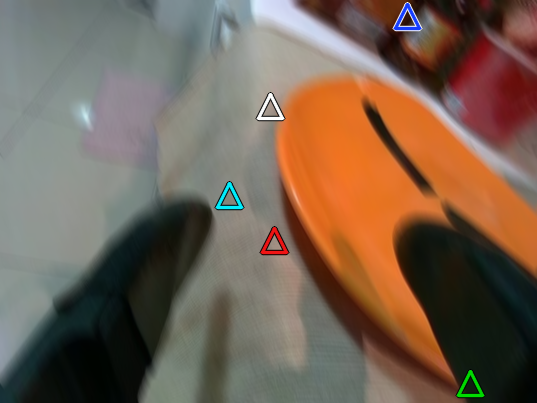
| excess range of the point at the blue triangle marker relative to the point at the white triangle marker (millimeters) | 217 |
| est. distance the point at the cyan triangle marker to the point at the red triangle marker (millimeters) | 47 |
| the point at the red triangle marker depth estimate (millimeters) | 137 |
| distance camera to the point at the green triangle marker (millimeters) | 72 |
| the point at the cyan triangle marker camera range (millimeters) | 173 |
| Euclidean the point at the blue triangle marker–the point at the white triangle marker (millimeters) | 331 |
